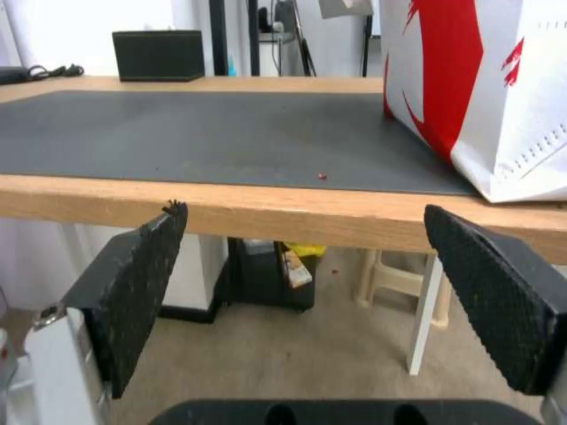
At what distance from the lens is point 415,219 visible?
233 millimetres

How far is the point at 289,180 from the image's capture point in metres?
0.28

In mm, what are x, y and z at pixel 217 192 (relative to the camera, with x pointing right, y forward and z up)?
(-63, 269, 12)

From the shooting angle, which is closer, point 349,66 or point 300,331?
point 300,331

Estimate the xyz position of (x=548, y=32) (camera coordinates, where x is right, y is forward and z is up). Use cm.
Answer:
(18.0, 19.7, 9.1)

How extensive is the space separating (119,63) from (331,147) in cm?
70.8

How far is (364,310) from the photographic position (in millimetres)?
1256

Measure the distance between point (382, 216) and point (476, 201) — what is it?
0.280 feet

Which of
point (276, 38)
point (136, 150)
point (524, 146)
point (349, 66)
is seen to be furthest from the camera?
point (349, 66)

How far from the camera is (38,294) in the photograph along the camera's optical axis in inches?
50.09

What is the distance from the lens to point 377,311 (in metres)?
1.24

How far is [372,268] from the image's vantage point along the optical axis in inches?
49.17

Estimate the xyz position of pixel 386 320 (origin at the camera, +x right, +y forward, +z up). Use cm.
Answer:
(42.4, 120.9, -34.7)

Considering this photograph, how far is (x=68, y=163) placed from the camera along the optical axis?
1.083 feet

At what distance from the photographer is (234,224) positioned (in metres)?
0.26

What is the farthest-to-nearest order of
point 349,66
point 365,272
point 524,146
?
point 349,66 > point 365,272 > point 524,146

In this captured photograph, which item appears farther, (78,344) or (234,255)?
(234,255)

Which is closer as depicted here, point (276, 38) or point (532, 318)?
point (532, 318)

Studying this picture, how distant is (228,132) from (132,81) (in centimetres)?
55.0

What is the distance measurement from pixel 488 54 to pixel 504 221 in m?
0.10

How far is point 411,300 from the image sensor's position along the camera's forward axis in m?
1.29

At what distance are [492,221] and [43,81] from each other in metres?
1.08

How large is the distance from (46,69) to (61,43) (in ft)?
0.26
